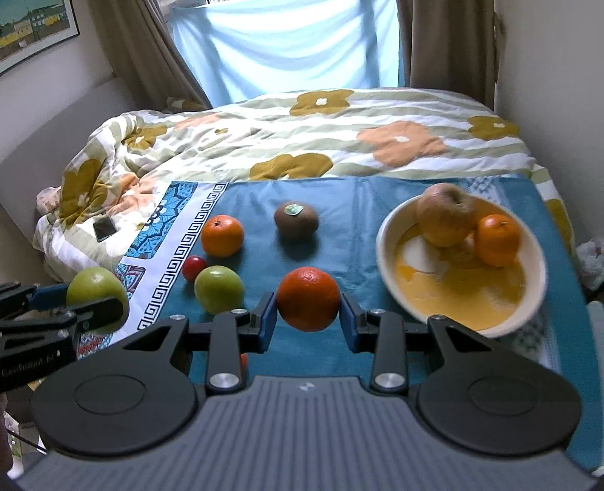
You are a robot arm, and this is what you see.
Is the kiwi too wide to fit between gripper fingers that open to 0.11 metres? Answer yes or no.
No.
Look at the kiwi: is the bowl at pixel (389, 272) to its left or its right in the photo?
right
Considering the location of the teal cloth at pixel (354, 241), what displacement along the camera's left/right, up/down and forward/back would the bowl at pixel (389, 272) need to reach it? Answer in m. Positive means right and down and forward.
[-0.023, -0.028, 0.073]
